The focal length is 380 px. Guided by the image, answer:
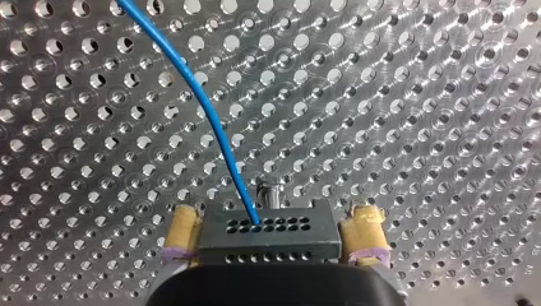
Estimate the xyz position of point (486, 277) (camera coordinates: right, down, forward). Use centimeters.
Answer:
(17.0, 9.0, 30.5)

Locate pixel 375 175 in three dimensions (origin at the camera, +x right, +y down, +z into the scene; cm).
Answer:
(7.0, 0.8, 26.0)

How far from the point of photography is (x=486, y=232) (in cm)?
28.5

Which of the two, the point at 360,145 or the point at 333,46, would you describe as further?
the point at 360,145

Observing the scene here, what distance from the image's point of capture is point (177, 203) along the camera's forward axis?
10.52 inches

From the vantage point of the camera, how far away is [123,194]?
0.862 ft

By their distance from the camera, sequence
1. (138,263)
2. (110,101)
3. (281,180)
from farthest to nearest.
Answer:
(138,263), (281,180), (110,101)

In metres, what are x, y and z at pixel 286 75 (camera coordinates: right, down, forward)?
(0.009, -0.052, 0.228)

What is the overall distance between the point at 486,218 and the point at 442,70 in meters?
0.121

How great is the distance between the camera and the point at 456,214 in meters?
0.277

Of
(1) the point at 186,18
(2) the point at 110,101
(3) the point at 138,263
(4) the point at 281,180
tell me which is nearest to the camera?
(1) the point at 186,18

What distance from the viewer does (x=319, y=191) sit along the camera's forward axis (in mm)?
266

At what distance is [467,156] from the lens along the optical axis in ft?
0.839

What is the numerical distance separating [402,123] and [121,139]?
0.178m

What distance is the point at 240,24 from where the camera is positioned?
0.703 feet

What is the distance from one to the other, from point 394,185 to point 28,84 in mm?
239

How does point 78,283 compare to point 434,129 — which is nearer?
point 434,129

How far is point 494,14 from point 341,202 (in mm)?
145

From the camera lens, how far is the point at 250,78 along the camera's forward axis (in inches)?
8.98

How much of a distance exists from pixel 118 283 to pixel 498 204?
0.289 meters

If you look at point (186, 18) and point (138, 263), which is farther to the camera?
point (138, 263)

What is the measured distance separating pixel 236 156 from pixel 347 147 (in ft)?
0.239

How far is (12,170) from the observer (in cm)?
25.2
